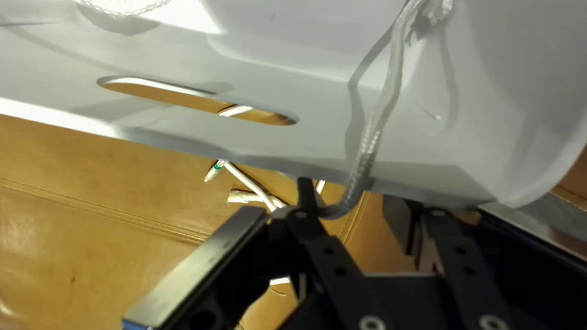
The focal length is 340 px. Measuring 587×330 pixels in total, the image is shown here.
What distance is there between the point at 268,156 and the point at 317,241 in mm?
50

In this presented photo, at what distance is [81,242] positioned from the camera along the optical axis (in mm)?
394

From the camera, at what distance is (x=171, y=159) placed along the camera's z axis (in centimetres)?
33.6

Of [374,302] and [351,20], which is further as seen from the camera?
[351,20]

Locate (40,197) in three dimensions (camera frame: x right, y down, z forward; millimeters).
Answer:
(-279, 36, 372)

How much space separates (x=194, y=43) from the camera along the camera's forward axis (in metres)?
0.264

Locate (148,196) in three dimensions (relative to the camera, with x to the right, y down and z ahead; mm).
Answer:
(-155, 34, 360)

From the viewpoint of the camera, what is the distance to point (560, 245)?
0.104 m

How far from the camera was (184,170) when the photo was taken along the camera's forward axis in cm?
34.1

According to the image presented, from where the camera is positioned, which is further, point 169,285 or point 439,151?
point 439,151

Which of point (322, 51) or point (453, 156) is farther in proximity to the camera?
point (322, 51)

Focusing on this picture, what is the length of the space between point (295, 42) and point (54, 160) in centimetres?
27.8

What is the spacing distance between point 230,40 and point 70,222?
288 mm

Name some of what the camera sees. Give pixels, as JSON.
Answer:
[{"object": "white rope", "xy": [373, 133]}]

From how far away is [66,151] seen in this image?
343mm

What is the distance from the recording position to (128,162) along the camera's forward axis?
34.2 centimetres

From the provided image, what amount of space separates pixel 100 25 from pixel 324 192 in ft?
0.734

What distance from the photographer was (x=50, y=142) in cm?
33.8
